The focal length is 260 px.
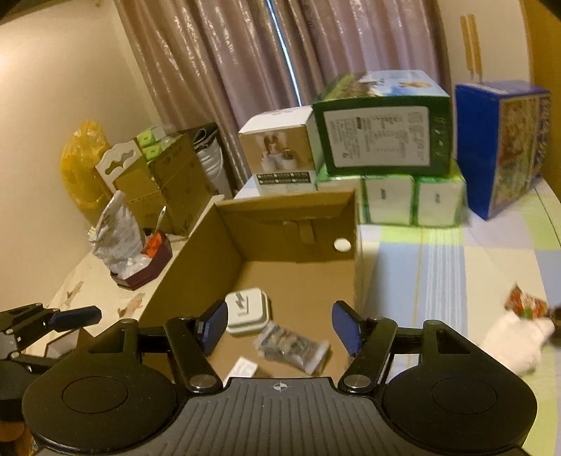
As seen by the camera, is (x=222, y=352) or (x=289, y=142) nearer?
(x=222, y=352)

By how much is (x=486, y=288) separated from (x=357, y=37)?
4.069ft

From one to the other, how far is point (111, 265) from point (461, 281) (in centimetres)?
118.4

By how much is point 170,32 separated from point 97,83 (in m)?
0.58

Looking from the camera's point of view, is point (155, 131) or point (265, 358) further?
point (155, 131)

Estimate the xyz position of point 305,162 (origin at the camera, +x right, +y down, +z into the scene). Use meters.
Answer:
(0.046, -0.142, 0.449)

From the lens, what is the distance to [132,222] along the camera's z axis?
1022 millimetres

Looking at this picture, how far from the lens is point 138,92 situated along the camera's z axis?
149.1 cm

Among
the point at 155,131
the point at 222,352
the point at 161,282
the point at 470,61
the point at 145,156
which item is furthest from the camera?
the point at 145,156

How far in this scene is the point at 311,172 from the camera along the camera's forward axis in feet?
1.50

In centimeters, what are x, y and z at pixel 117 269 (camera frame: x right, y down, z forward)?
(-68.9, 11.3, 96.1)

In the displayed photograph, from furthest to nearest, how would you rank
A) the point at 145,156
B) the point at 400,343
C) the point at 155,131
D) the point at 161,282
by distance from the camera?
the point at 145,156 → the point at 155,131 → the point at 161,282 → the point at 400,343

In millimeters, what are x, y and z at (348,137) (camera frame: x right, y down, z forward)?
(102, -155, 356)

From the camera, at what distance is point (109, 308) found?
0.90 metres

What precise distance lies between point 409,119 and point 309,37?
3.618ft

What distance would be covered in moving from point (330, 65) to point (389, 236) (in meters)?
1.12

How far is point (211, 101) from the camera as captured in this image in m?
1.39

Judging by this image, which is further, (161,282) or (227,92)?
(227,92)

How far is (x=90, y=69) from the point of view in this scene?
1.08 meters

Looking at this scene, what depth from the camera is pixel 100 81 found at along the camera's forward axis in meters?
1.18

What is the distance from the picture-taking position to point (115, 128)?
1.40 metres

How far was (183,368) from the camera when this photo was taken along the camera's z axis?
62 mm

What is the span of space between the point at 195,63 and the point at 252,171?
1265mm
